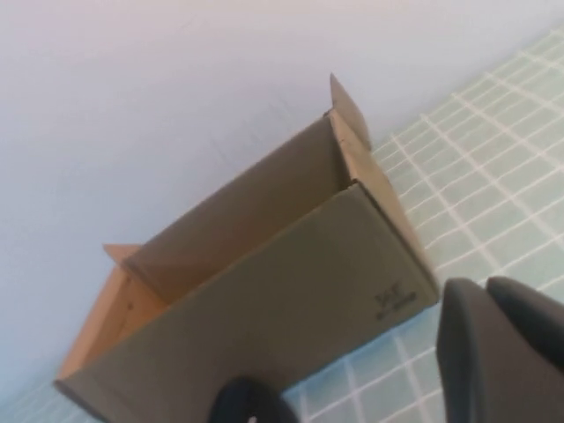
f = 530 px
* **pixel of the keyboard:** No keyboard visible
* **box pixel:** (264, 299)
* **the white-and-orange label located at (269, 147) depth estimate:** No white-and-orange label in this image
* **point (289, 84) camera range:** 71.2 cm
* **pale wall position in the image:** (177, 87)
